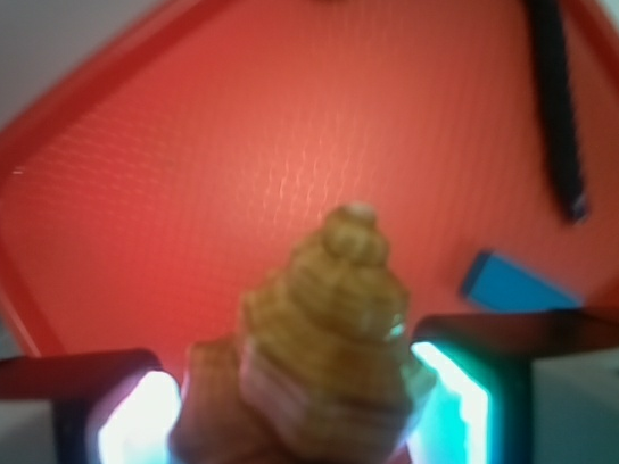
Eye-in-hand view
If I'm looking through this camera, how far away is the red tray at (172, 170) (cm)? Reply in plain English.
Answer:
Relative to the camera, the red tray at (172, 170) sits at a depth of 22.4 centimetres.
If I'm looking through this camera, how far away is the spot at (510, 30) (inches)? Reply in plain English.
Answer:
Along the camera's viewing axis, the spot at (510, 30) is 8.7 inches out.
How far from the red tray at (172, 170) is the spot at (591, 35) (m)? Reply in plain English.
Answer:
The distance of the spot at (591, 35) from the red tray at (172, 170) is about 0.267 metres.
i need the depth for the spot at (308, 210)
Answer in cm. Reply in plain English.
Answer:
In camera coordinates, the spot at (308, 210) has a depth of 22.4 centimetres.
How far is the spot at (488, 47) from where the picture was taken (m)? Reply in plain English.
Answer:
The estimated depth of the spot at (488, 47) from the camera is 0.221 metres.
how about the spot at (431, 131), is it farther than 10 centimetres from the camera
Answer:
Yep.
